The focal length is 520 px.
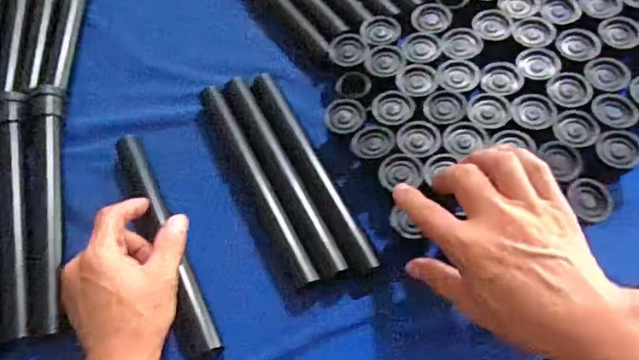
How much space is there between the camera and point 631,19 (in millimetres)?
478

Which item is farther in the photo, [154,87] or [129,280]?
[154,87]

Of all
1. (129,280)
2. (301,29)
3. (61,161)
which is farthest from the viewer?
(301,29)

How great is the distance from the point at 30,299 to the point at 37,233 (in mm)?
60

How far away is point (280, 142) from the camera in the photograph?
46.6 centimetres

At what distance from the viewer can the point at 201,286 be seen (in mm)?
413

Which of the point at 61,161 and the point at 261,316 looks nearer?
the point at 261,316

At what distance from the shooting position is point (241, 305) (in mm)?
406

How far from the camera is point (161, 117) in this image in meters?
0.504

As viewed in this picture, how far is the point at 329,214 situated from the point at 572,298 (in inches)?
7.65

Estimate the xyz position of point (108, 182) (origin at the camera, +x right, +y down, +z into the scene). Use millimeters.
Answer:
(-191, 4, 469)

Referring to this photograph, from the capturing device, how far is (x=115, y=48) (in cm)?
54.9

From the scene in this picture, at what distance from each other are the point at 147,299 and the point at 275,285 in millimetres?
100

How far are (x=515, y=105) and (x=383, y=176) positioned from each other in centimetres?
12.9

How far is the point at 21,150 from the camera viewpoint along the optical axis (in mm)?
482

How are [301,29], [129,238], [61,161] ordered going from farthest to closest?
[301,29] → [61,161] → [129,238]

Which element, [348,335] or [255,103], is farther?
[255,103]

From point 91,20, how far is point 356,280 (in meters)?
0.402

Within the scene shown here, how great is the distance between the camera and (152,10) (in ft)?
1.894

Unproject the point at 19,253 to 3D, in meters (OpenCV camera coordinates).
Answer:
(-0.256, 0.064, 0.434)

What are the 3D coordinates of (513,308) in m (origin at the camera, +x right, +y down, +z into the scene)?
(0.117, 0.078, 0.308)

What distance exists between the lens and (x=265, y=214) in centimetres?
43.8

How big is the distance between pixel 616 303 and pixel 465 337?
11.4cm
